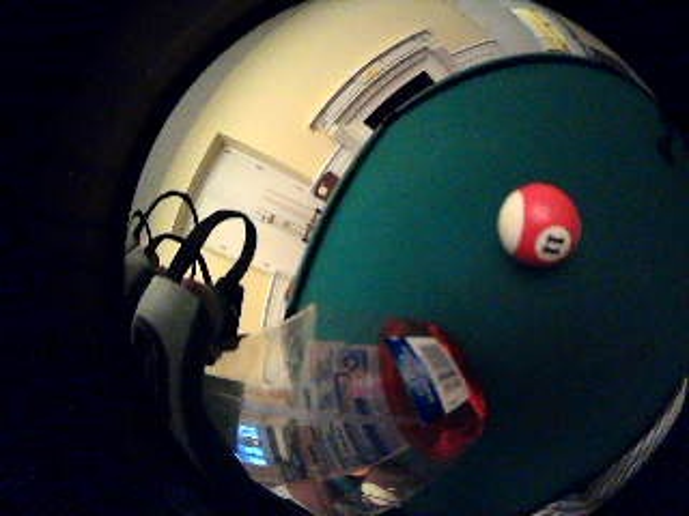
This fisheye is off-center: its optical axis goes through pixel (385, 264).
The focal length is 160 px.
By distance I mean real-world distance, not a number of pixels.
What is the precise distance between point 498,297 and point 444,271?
63mm

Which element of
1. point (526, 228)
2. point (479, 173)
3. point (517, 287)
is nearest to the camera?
point (526, 228)

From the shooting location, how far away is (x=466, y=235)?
160 mm

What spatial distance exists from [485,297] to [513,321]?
0.106 feet

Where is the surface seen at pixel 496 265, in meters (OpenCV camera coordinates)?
(0.098, 0.001, 0.127)

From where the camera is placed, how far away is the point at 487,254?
0.136m

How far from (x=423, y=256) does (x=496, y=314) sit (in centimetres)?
10.8

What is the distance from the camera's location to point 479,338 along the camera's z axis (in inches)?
4.62

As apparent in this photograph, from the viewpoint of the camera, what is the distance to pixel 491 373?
0.097 metres

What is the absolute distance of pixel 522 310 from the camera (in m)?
0.099

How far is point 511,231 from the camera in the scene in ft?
0.281

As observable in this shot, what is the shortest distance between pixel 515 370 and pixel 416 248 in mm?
171

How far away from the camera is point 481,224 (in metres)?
0.150

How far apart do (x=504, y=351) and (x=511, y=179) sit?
16.9 cm

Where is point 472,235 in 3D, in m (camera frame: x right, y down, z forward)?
(0.089, -0.029, 0.154)

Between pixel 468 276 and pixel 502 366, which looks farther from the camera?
pixel 468 276

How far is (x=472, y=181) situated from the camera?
0.567 ft

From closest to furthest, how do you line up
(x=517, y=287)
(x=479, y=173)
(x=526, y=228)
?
(x=526, y=228) < (x=517, y=287) < (x=479, y=173)

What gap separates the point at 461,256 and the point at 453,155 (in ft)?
0.572

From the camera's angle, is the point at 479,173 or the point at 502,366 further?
the point at 479,173

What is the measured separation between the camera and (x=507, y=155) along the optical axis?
14.0cm

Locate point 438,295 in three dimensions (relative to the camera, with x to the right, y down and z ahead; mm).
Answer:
(54, 33, 164)

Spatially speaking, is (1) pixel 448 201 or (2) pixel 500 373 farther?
(1) pixel 448 201
